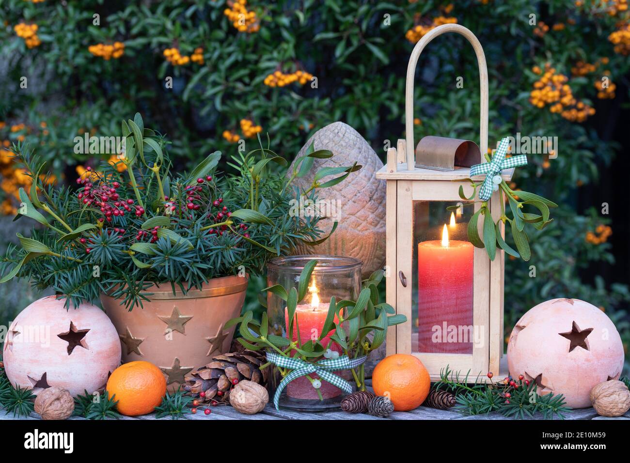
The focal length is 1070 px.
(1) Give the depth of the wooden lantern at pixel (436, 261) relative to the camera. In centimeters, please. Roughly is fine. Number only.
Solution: 116
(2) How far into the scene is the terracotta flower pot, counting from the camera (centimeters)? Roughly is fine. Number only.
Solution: 114
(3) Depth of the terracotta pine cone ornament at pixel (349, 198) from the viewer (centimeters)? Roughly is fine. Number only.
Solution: 122
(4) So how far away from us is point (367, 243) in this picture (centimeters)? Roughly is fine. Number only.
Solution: 123
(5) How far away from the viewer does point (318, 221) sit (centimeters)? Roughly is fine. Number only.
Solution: 119
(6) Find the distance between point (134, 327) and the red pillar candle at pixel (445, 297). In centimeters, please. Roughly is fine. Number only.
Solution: 34
